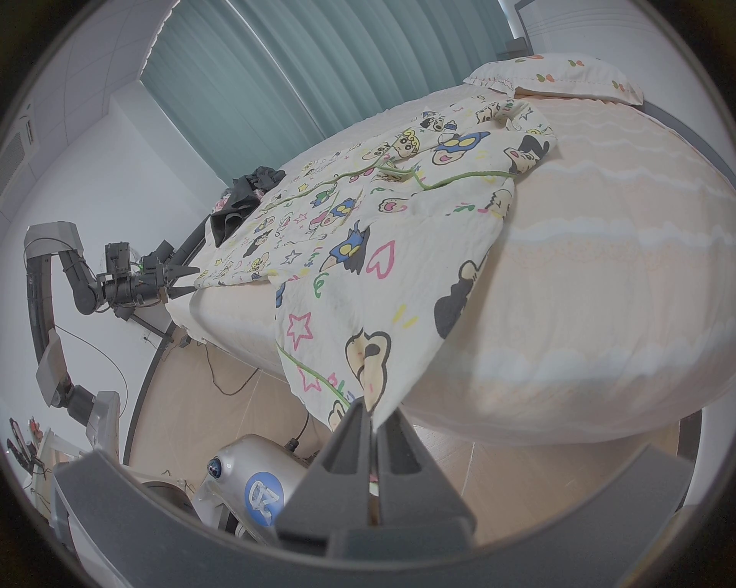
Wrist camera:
Compute the depth of pixel (485,455) in camera coordinates. (Unit: mm)
About 315 mm
Pixel (282,130) further away than pixel (383,247)? (Y/N)
Y
Depth difference? pixel (274,123) vs. pixel (454,250). (Unit: mm)
About 1292 mm
Camera-to-pixel (379,406) range? (Unit: mm)
About 74 mm
depth from camera for pixel (434,190)
(Unit: mm)
About 127 mm
